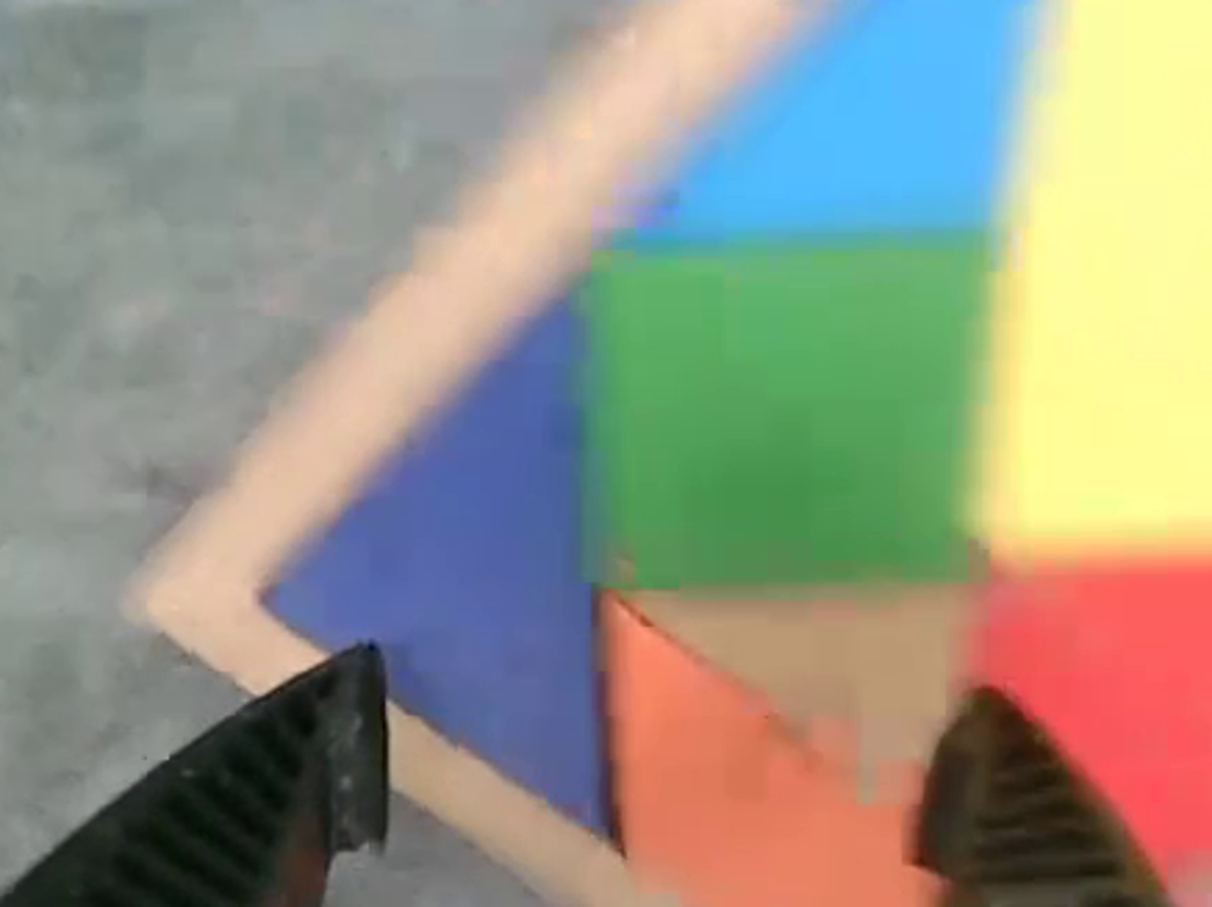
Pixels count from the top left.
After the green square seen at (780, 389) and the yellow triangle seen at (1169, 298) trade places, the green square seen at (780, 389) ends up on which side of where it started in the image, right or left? right
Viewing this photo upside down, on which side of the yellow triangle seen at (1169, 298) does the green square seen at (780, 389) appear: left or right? right
